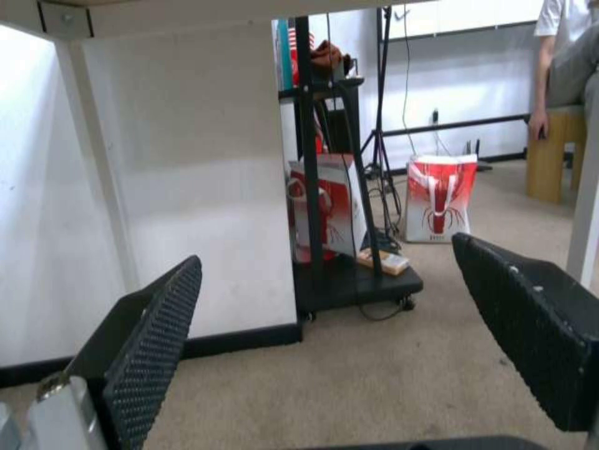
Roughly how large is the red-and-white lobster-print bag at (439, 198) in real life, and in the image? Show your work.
True size ≈ 26.3 cm
Endpoints: (407, 196), (468, 200)
Size in pixels = √((468 − 407)² + (200 − 196)²) = 61 px
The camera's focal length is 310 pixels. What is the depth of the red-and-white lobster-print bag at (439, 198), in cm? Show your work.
Distance = focal length × true size / size in pixels = 310 × 26.3 / 61 = 133.7 cm
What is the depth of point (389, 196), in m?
2.132
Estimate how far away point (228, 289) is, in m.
0.892
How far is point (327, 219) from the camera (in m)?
1.097
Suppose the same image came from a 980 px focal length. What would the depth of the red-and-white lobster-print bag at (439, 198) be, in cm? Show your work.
Distance = focal length × true size / size in pixels = 980 × 26.3 / 61 = 422.5 cm
